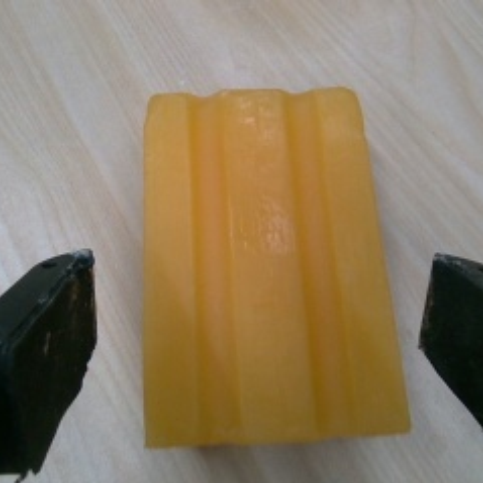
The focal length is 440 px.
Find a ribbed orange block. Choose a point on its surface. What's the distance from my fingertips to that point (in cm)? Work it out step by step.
Where the fingertips would meet: pixel (250, 267), depth ≈ 11.2 cm
Ribbed orange block: pixel (269, 263), depth ≈ 12.8 cm
Ahead = object depth − fingertip depth = 12.8 − 11.2 = 1.6 cm
Right of the fingertips ≈ 0.7 cm
Down from the fingertips ≈ 0.0 cm
Total distance = √(ahead² + right² + down²) = √(1.6² + 0.7² + 0.0²) = 1.7 cm
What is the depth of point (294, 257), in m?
0.128
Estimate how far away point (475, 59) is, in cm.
18.1
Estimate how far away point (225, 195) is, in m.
0.133
